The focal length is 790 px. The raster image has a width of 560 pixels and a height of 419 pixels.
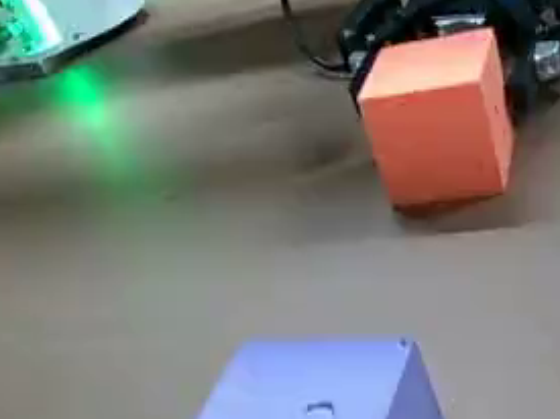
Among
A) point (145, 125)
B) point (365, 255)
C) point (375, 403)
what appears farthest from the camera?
point (145, 125)

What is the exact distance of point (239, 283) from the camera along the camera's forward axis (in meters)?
0.396

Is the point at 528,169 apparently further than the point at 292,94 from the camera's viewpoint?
No

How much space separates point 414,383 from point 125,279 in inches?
9.78

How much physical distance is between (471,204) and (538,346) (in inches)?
4.30

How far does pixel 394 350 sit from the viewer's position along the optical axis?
0.735 ft

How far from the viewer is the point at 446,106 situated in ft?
1.181

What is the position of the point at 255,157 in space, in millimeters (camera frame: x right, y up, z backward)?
(-14, 33, -511)

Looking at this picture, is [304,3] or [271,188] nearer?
[271,188]

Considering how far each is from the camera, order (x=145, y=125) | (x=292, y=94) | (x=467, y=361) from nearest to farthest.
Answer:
(x=467, y=361) < (x=292, y=94) < (x=145, y=125)

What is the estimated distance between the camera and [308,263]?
0.388 m

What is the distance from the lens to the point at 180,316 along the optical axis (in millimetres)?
390

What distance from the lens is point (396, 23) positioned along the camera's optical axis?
1.459ft

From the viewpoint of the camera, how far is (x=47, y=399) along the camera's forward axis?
371mm

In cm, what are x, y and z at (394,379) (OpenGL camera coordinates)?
(3.2, -4.7, -21.4)

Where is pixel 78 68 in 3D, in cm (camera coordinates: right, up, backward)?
(-20.3, 14.3, -84.2)

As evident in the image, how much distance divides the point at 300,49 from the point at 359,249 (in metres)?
0.299

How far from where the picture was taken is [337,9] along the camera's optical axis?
718 mm

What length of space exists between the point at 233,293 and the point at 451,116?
135 millimetres

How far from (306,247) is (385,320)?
83 millimetres

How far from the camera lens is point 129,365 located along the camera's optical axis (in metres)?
0.371

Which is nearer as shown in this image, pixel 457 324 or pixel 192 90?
pixel 457 324

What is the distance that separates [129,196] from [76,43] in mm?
385
